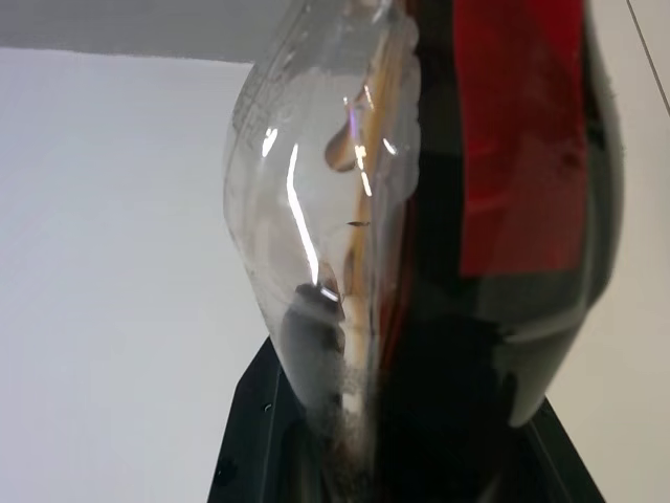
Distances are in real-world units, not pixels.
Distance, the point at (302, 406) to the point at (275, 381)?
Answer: roughly 0.6 centimetres
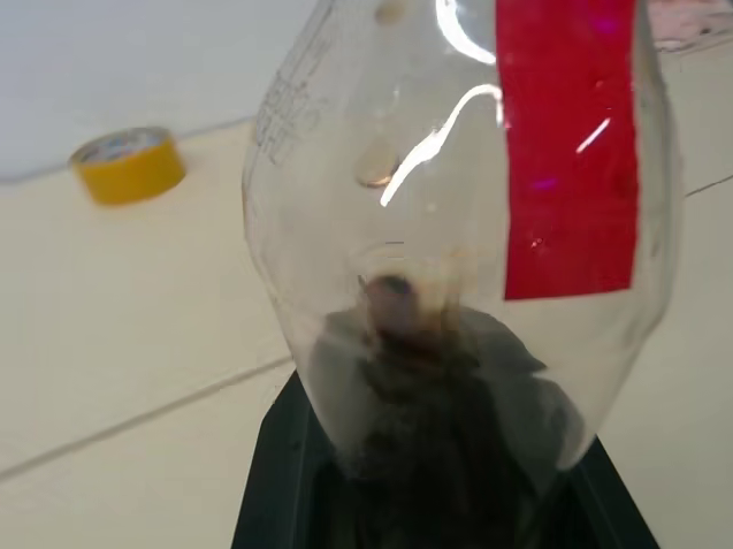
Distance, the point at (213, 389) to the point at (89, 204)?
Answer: roughly 32.1 centimetres
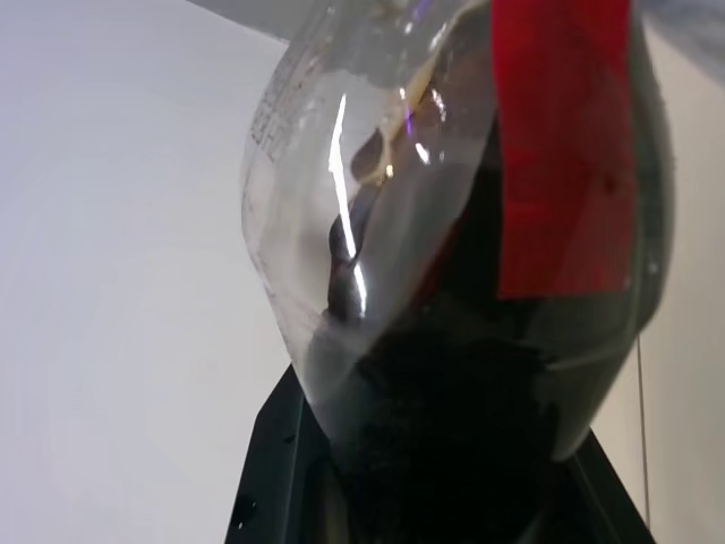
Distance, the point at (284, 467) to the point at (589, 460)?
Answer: roughly 4.6 centimetres
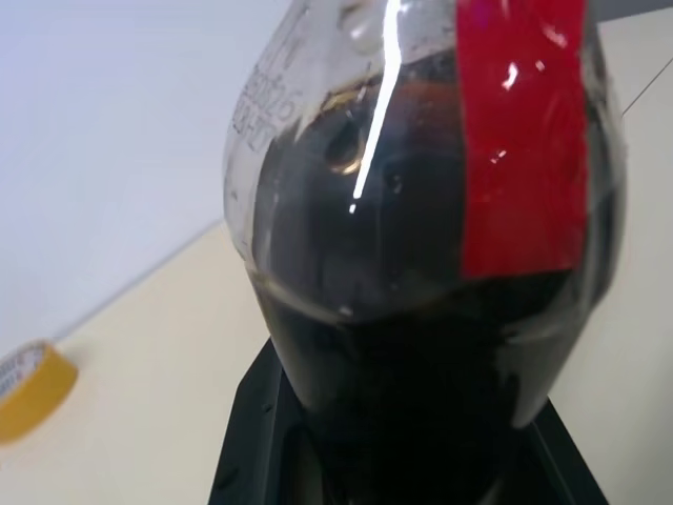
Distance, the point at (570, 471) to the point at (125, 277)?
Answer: roughly 63.2 centimetres
